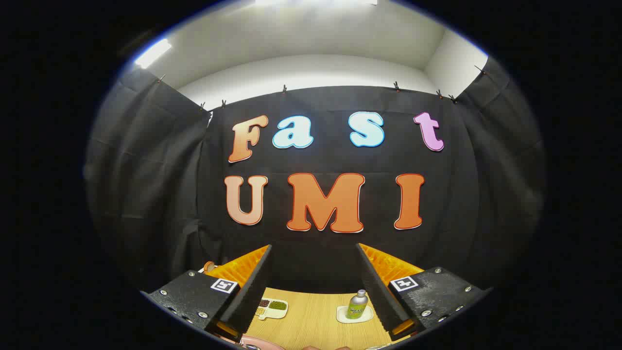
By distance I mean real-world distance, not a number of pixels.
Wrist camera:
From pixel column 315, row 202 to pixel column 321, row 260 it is 33 cm.
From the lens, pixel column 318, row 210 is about 71 cm away.
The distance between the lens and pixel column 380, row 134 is 71 cm.
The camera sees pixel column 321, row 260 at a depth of 68 cm.
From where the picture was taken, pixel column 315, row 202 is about 72 cm away.
